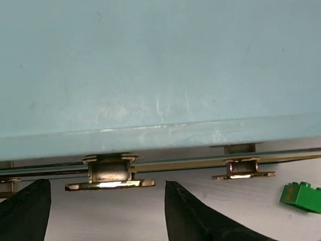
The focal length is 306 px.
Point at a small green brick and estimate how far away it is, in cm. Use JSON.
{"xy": [305, 196], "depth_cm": 28.7}
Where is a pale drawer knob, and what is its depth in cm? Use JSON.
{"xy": [110, 172], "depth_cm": 13.1}
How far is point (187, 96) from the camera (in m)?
0.10
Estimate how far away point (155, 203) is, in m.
0.33
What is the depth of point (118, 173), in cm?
13.0
